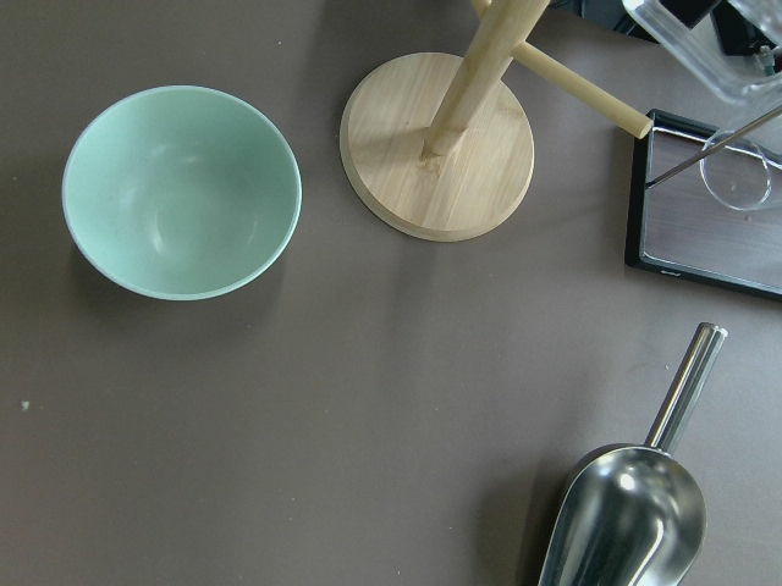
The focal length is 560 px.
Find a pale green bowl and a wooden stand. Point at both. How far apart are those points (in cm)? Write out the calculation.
Pale green bowl: at (182, 189), depth ≈ 38.0 cm
Wooden stand: at (439, 147), depth ≈ 40.7 cm
Difference across the image ≈ 17.8 cm
Depth difference = 40.7 - 38.0 = 2.7 cm
Total distance = √(difference across the image² + depth difference²) = √(17.8² + 2.7²) = 18.0 cm
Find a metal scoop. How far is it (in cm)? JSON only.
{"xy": [629, 514], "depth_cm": 37.7}
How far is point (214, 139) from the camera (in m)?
0.370
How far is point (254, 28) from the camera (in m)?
0.427
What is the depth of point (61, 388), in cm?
35.1
